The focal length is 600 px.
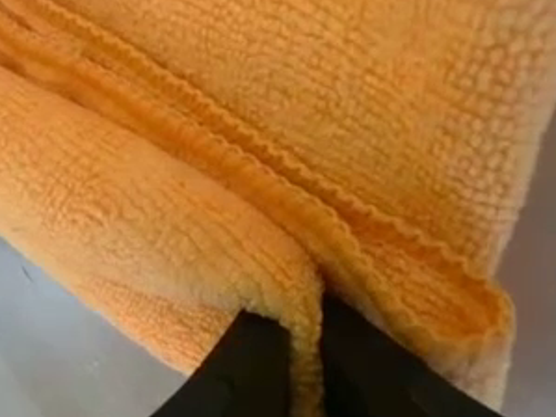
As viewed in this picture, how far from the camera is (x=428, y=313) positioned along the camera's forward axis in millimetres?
93

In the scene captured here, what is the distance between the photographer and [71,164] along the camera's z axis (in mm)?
111

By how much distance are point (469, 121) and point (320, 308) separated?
0.035 meters

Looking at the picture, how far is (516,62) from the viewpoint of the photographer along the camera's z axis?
8.2 cm

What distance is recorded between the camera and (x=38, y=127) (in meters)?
0.116

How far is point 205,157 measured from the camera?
0.112 metres

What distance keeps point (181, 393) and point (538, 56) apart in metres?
0.062

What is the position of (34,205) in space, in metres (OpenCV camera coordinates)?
(-0.048, -0.001, 0.116)

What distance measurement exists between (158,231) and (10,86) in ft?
0.166

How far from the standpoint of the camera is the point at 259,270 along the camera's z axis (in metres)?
0.093

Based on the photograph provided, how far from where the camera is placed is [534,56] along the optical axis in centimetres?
8.1

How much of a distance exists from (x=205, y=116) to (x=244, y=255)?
32 mm

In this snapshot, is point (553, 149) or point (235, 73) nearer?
point (553, 149)

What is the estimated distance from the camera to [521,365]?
94 millimetres

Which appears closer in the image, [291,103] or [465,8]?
[465,8]

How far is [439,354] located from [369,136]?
3.5cm

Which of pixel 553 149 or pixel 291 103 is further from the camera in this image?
pixel 291 103

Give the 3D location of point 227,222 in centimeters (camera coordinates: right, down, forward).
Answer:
(-0.8, 0.2, 9.8)

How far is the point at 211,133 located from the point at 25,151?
37 mm

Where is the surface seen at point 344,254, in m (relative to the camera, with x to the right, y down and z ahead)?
(0.010, 0.007, 0.097)

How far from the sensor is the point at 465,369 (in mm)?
91
